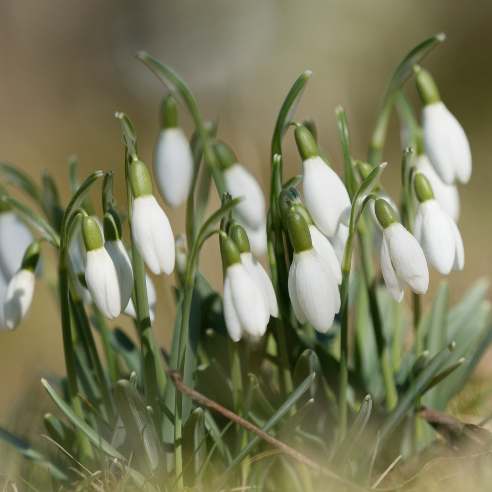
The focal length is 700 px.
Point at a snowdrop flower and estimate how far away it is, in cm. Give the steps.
Position in the image: (310, 278)
Opposite edges: (294, 212), (322, 332)
Size in pixels = sqrt((322 - 294)^2 + (332 - 212)^2) = 123 px
Actual size ≈ 2.7 cm
Depth = focal length * actual size / size in pixels = 700 * 2.7 / 123 = 15.4 cm
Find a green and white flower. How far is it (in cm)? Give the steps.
Position in the image: (171, 157)
Opposite edges: (169, 94), (176, 206)
Size in pixels = sqrt((176 - 169)^2 + (206 - 94)^2) = 112 px
Actual size ≈ 2.9 cm
Depth = focal length * actual size / size in pixels = 700 * 2.9 / 112 = 18.1 cm
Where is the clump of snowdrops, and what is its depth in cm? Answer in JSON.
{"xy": [265, 330], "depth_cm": 17.2}
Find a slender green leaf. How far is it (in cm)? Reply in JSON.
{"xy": [9, 439], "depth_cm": 18.1}
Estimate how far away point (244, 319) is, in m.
0.148
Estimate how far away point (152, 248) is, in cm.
15.1
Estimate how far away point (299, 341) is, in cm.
18.3
